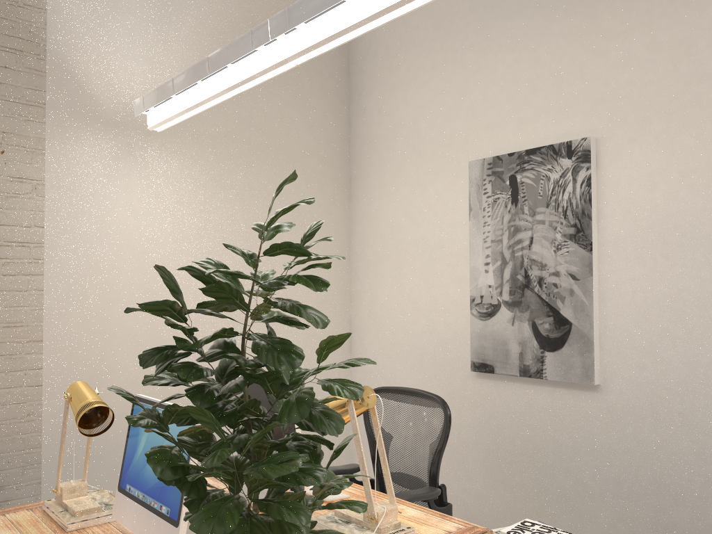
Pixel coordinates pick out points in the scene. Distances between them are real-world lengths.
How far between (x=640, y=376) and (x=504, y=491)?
39.8 inches

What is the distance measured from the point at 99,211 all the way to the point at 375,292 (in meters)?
1.78

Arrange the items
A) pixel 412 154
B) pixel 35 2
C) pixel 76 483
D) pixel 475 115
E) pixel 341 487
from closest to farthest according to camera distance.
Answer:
pixel 341 487
pixel 76 483
pixel 35 2
pixel 475 115
pixel 412 154

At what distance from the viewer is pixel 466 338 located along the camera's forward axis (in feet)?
11.6

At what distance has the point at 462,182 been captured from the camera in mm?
3586

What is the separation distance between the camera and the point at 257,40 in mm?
2169

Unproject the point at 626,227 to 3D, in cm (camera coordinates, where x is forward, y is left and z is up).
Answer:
(286, -125, 23)

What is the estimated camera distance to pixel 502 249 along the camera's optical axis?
3311mm

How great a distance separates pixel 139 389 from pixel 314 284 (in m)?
2.58

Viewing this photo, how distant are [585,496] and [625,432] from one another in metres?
0.39

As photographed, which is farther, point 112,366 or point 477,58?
point 477,58

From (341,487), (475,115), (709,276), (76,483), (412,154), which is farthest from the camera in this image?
(412,154)

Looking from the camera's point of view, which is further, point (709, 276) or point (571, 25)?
point (571, 25)

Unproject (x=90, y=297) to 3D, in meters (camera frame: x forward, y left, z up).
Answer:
(3.14, 1.36, -0.11)

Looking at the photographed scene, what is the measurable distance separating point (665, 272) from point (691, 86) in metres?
0.81

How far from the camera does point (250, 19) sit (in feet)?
12.6

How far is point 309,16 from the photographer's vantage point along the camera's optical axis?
6.38 feet

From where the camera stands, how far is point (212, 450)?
113 cm

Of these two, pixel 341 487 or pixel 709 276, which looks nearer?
pixel 341 487

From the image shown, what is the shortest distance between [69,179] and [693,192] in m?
2.92

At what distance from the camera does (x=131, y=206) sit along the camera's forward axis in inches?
130

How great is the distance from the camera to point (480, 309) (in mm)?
3413

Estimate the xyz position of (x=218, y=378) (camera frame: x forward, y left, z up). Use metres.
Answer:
(1.30, 0.29, -0.22)
